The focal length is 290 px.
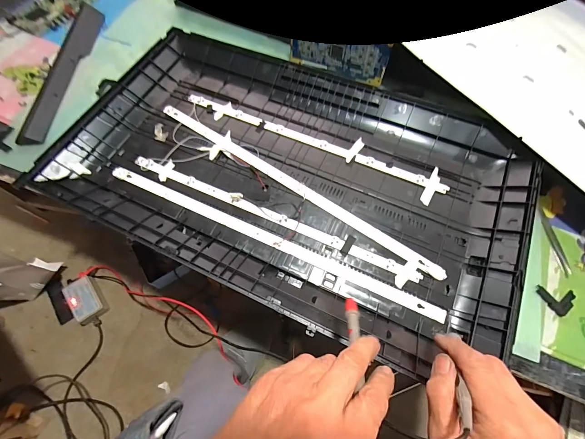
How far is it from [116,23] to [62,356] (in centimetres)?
76.4

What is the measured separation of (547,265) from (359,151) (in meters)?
0.342

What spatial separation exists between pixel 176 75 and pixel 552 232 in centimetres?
73.6

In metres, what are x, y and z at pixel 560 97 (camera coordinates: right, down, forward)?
(0.456, -0.206, 0.489)

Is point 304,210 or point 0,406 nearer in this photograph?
point 304,210

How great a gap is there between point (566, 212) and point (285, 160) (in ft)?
1.588

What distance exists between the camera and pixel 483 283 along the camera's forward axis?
15.38 inches

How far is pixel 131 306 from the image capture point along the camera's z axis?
684 mm

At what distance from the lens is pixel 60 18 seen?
2.147ft

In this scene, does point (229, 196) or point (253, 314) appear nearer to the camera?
point (229, 196)

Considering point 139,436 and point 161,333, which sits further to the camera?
point 161,333

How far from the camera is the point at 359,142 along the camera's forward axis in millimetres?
506

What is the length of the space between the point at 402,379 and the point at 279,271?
0.200 meters

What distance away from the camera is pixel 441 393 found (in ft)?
0.752

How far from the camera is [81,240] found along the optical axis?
29.17 inches

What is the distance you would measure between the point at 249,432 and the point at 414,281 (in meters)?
0.304

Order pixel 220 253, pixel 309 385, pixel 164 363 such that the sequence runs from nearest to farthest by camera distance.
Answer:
pixel 309 385, pixel 220 253, pixel 164 363

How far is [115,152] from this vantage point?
513mm

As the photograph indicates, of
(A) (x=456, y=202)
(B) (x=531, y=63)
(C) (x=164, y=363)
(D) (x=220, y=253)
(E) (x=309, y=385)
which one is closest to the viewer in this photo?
(E) (x=309, y=385)

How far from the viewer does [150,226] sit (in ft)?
1.401

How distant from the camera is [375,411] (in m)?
0.188

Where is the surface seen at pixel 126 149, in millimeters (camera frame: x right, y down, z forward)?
(-298, -125, 517)

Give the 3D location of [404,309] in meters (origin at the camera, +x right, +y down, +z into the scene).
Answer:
(0.152, 0.123, 0.391)
